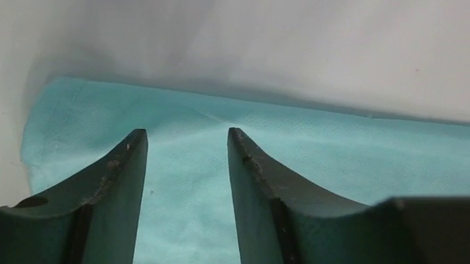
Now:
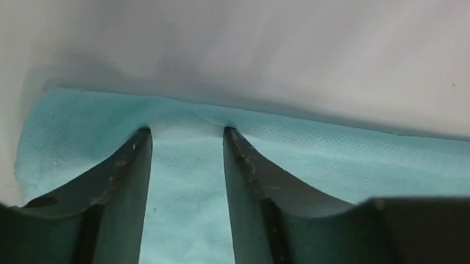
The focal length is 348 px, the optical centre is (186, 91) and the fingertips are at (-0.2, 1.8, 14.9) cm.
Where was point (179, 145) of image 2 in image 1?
[175, 131]
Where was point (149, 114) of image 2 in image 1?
[148, 101]
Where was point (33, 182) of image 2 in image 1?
[36, 163]
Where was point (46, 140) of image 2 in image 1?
[50, 124]
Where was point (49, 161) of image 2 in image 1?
[51, 144]
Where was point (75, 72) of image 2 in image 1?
[77, 63]
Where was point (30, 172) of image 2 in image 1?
[34, 153]
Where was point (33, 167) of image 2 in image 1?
[36, 149]
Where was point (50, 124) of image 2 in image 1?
[54, 110]
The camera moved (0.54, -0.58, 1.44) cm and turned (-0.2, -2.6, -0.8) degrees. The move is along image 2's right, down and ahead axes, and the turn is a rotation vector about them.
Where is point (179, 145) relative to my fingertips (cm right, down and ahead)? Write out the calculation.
Same point in image 1: (175, 131)
Lens distortion: small
With the camera's turn undone = (175, 131) rotated by (0.2, 2.6, 0.8) degrees = (190, 130)
Shift in y = 130 - 145 = -15 px
Pixels from centre = 130 - 91 = 39 px
Depth = (focal length · move down - pixels from centre · move ahead) / shift = (348 · (-0.58) - 39 · 1.44) / (-15) = (-201.84 - 56.16) / (-15) = -258 / (-15) = 17.2 cm
Right of the camera = (x - centre x) · depth / focal length = (179 - 186) · 17.2 / 348 = -0.3 cm
Down from the camera = (y - centre y) · depth / focal length = (145 - 91) · 17.2 / 348 = 2.7 cm
Offset = (right, down, depth) - fingertips = (-0.3, 2.7, 17.2) - (-0.2, 1.8, 14.9) = (-0.1, 0.9, 2.3) cm
Would the fingertips close on that exact spot? no
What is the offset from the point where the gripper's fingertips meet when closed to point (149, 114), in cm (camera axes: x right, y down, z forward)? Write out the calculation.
Same point in image 1: (148, 101)
Lens distortion: small
With the camera's turn undone = (148, 101) rotated by (0.2, 2.6, 0.8) degrees = (164, 99)
Shift in x = 164 - 149 = 15 px
Pixels from centre = 164 - 186 = -22 px
Depth = (focal length · move right - pixels from centre · move ahead) / shift = (348 · 0.54 - (-22) · 1.44) / 15 = (187.92 - (-31.68)) / 15 = 219.6 / 15 = 14.6 cm
Right of the camera = (x - centre x) · depth / focal length = (149 - 186) · 14.6 / 348 = -1.6 cm
Down from the camera = (y - centre y) · depth / focal length = (114 - 91) · 14.6 / 348 = 1.0 cm
Offset = (right, down, depth) - fingertips = (-1.6, 1.0, 14.6) - (-0.2, 1.8, 14.9) = (-1.4, -0.8, -0.3) cm
Would the fingertips close on that exact spot? yes
